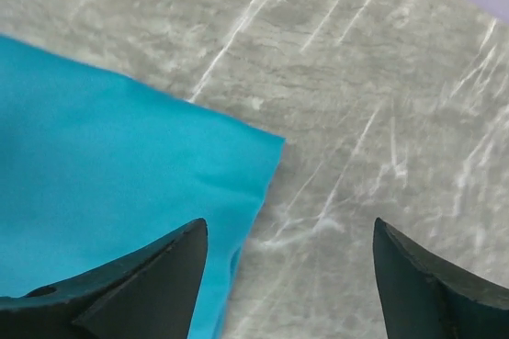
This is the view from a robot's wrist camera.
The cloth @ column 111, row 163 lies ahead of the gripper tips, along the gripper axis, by 0.060 m.
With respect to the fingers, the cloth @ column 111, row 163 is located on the left.
